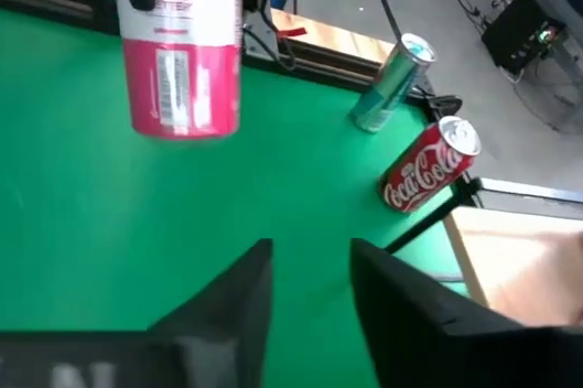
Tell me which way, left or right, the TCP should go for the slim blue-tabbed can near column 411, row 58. right
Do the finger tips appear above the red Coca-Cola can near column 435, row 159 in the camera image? no
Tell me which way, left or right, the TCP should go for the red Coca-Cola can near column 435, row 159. right
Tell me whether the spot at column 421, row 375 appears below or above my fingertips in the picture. below
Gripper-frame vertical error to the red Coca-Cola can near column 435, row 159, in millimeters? 43 down
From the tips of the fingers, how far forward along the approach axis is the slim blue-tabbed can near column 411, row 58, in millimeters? 376
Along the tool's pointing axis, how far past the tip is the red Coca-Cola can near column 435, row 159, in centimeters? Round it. 28
